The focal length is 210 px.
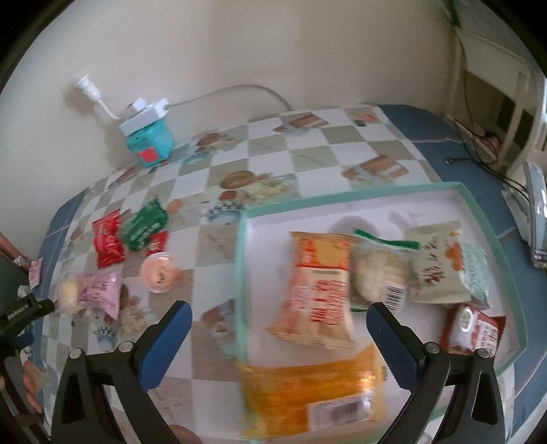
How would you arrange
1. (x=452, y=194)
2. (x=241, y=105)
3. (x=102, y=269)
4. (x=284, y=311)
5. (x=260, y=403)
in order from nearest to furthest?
(x=260, y=403)
(x=284, y=311)
(x=452, y=194)
(x=102, y=269)
(x=241, y=105)

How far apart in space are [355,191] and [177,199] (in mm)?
257

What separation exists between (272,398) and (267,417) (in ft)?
0.051

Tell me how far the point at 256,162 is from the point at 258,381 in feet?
0.952

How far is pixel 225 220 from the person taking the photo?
0.257 metres

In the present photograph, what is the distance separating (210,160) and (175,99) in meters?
0.186

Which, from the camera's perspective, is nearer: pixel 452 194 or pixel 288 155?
pixel 452 194

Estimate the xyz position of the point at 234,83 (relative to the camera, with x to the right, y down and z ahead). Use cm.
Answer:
(-8.8, -32.1, 33.3)

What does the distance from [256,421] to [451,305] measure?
0.647 ft

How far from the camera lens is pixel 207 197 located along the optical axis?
0.943 feet

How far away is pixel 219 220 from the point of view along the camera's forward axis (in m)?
0.259

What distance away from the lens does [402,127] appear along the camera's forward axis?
32.0 centimetres

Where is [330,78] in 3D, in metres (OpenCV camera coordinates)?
(0.113, -0.348, 0.341)

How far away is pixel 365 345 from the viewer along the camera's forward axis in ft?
0.508

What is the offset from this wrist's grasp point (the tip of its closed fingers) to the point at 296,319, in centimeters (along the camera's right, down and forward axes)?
(1.3, 2.2, 1.8)

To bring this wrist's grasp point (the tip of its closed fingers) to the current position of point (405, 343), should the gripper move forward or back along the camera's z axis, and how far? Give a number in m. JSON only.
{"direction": "back", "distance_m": 0.065}

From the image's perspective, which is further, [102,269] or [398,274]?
[102,269]

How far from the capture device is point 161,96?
0.316 metres

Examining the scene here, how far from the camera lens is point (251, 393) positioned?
0.113 metres

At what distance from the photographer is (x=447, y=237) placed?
153mm

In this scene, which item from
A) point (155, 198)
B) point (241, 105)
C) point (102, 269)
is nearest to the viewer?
point (102, 269)

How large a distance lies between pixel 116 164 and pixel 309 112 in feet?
1.678

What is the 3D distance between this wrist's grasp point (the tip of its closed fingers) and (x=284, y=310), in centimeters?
3.0

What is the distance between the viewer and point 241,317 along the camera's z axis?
16.4 cm

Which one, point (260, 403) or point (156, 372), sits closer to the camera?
point (156, 372)

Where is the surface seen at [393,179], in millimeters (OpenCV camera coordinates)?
(161, -84, 250)

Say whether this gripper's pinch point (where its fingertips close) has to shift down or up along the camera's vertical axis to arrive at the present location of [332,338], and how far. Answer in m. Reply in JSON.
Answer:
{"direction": "down", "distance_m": 0.035}
